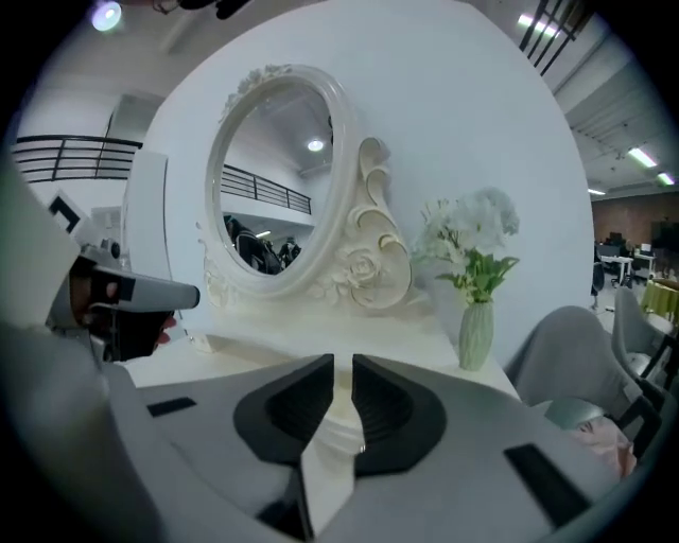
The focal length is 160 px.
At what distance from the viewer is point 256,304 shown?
0.410 m

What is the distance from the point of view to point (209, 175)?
384 millimetres

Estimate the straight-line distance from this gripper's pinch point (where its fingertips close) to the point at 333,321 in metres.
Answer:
0.215

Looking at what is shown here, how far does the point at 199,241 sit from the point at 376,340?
62.0 centimetres

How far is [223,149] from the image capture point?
0.377 metres

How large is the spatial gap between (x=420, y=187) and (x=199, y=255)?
0.731 metres

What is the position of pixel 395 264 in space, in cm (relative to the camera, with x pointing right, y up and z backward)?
(9.2, 1.5, -26.8)

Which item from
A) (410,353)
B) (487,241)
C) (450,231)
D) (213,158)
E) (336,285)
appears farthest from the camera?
(213,158)

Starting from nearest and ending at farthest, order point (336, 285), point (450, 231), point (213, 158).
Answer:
point (450, 231)
point (336, 285)
point (213, 158)

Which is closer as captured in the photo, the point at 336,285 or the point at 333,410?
the point at 333,410

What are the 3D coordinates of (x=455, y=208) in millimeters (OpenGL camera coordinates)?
(136, 78, -161)

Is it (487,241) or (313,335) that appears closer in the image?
(487,241)

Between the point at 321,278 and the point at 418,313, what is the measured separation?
7.80 inches

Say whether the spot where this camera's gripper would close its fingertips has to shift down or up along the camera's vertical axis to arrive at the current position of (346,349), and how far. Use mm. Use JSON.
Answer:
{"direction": "down", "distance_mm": 64}

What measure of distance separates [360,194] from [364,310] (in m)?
0.214

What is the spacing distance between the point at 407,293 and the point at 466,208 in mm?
167

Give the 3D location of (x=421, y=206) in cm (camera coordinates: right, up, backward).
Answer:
(14.5, 12.2, -26.1)

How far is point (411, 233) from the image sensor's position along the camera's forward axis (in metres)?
0.270

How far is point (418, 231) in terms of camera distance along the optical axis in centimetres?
26.8

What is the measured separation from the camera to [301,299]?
35.6cm

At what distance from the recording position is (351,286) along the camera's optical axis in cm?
30.0

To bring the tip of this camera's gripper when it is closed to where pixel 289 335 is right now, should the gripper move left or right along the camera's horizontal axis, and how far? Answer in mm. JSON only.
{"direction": "left", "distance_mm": 96}

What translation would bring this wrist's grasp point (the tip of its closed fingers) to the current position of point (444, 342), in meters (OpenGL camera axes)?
(0.151, -0.044, -0.087)

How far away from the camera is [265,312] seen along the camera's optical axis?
39.8cm

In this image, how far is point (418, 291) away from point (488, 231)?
159 mm

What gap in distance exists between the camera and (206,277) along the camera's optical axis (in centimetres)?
45.5

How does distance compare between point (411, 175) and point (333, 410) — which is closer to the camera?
point (333, 410)
